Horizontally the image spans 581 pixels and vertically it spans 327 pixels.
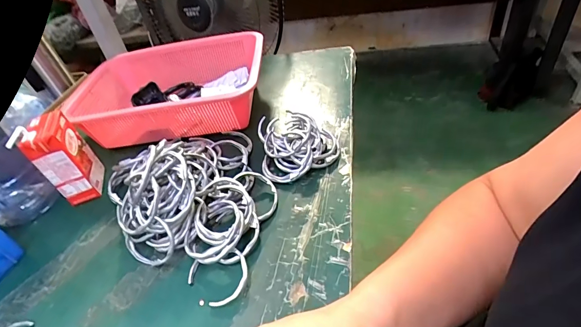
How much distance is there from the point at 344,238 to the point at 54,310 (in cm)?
30.5

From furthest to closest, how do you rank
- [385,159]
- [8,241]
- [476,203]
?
[385,159], [8,241], [476,203]

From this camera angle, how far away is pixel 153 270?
0.363 m

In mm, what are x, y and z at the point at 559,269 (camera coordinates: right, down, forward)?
(140, 55, 181)

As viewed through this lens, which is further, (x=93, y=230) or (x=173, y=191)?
(x=93, y=230)

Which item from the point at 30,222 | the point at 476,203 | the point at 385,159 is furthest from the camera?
the point at 385,159

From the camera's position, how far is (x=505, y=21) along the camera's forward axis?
7.684 feet

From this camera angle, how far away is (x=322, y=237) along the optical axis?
358mm

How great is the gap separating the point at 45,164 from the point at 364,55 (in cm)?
197.4

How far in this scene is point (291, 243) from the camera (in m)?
0.358

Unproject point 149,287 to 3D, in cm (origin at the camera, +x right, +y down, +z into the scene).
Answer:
(-14.5, 12.7, 35.0)

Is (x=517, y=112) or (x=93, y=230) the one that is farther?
(x=517, y=112)

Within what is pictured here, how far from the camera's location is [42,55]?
57.9cm

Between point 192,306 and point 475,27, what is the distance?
2.323m

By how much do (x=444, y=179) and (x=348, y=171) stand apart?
1.045 metres

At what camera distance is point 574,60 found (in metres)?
1.673

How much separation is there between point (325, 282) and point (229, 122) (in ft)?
0.914

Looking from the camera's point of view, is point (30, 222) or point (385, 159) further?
point (385, 159)

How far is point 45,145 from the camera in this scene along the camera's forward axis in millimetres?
399

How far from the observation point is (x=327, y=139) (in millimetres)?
463

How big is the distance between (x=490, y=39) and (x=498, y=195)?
7.849 feet

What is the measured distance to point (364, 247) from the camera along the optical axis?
3.777ft

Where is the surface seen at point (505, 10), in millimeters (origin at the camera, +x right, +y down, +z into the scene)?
(1440, -1021, 2304)
